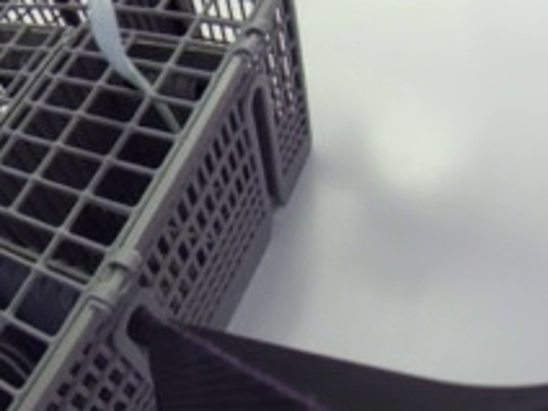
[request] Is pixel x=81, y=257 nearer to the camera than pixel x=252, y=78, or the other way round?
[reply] pixel x=81, y=257
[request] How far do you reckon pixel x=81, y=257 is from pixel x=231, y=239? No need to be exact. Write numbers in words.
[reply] three inches
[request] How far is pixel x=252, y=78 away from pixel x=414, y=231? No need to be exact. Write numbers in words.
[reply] five inches
